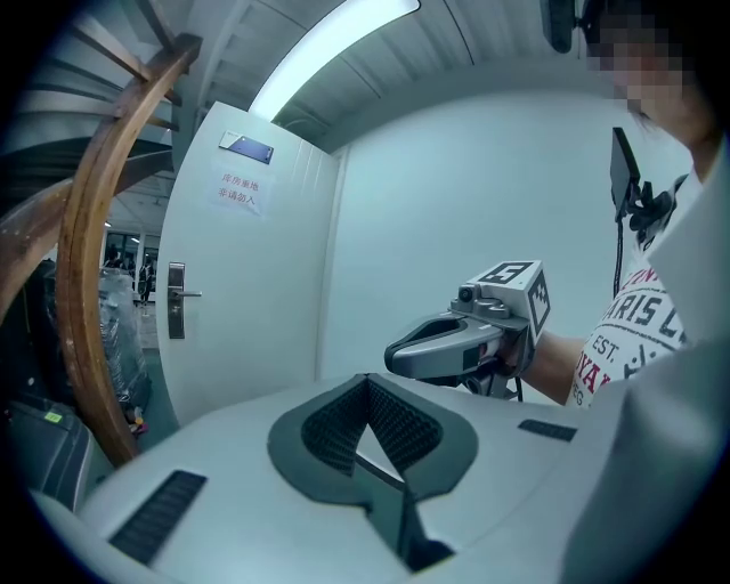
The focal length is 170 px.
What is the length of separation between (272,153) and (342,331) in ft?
3.678

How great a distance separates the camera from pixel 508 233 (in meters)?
0.525

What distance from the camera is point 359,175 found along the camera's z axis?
3.130 ft

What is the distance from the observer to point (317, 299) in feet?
3.618

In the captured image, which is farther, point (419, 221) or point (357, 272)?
point (357, 272)

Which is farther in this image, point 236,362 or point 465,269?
point 236,362

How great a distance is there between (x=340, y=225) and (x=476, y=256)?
787 millimetres

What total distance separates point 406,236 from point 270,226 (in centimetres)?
71.1

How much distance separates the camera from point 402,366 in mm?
138

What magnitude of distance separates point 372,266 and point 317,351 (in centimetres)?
71.0

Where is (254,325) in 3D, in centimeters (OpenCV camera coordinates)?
(-59.6, 18.0, 82.5)

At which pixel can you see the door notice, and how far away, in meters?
(240,191), 0.678 meters

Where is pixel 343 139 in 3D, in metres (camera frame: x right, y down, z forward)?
(-0.169, -1.168, 1.058)

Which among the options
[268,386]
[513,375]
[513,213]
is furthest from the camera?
[268,386]

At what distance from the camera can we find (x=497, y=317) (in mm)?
150

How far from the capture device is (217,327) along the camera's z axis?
68.2 centimetres

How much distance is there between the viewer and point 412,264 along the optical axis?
762 millimetres

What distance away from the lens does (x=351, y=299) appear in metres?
0.969
